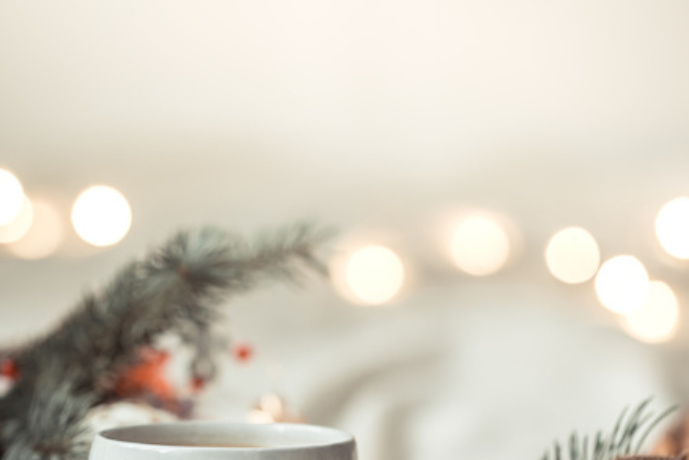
est. distance the white mug rim seen at <225, 434> to the spot at pixel <230, 255> (centimetres): 15.5
the white mug rim distance to camera (centimetres): 56.9
3D dist the spot at pixel <60, 451> to the spot at pixel <197, 331> (centimetres): 11.8
camera-to-spot at pixel <197, 331> distance (centimetres): 72.7
